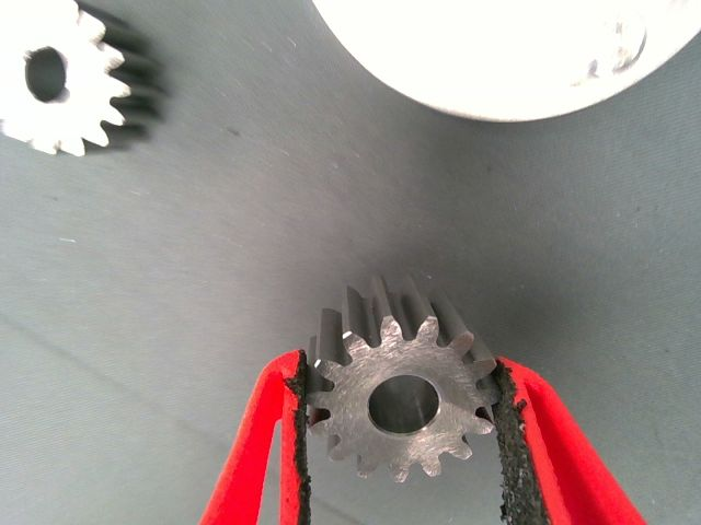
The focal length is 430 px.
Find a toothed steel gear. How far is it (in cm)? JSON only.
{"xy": [412, 372], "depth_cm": 8.7}
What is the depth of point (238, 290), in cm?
15.3
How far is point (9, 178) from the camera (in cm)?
14.3
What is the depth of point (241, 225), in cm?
14.6
